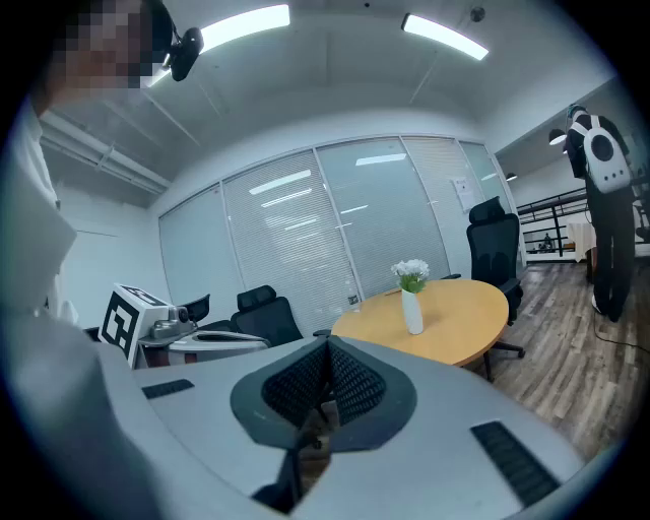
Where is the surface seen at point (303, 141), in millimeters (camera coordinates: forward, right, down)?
(1458, -271, -1312)

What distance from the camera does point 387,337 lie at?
0.621 meters

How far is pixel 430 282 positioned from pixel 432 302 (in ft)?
1.308

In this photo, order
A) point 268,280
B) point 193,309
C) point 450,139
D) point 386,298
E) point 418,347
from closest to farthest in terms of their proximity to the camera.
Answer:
point 418,347 < point 193,309 < point 386,298 < point 268,280 < point 450,139

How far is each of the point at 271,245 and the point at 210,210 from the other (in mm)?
845

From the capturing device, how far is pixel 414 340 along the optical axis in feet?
1.708

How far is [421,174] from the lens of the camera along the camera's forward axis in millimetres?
1499

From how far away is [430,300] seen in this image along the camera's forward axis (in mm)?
812

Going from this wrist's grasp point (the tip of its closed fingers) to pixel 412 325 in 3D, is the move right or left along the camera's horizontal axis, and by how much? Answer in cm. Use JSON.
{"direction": "right", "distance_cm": 35.9}

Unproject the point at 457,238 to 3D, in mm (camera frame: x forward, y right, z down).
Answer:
(1495, 1548, -248)

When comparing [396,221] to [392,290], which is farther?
[396,221]

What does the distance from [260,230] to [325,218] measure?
25.29 inches

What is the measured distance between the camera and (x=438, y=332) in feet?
1.645

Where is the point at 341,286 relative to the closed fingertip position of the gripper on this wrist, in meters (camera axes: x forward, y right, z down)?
(1.313, 0.141, 0.210)

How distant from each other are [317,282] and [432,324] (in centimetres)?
101.0

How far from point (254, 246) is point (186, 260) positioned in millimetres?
892

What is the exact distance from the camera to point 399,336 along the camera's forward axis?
593mm

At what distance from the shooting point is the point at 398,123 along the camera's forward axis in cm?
152.6

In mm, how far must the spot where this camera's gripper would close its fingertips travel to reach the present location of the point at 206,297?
1173

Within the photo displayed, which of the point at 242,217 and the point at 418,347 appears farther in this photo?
the point at 242,217

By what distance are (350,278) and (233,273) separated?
1160 mm

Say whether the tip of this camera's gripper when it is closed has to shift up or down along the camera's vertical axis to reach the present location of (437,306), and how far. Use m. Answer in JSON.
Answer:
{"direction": "down", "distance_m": 0.202}

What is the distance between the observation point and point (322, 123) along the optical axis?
148.3 cm

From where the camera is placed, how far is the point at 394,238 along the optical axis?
1462 millimetres

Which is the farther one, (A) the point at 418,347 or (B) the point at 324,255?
(B) the point at 324,255

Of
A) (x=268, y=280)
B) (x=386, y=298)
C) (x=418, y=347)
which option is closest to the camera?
(x=418, y=347)

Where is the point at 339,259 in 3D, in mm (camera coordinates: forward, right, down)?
(1428, 115, 5)
